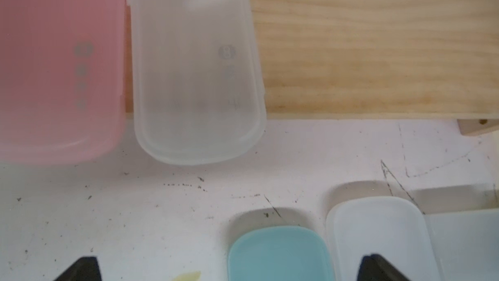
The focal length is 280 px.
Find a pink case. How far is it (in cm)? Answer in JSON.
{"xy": [50, 97], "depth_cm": 14.8}
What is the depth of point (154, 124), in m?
0.151
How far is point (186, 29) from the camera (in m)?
0.168
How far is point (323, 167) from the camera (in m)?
0.236
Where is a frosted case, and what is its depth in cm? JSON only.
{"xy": [200, 117], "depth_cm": 15.3}
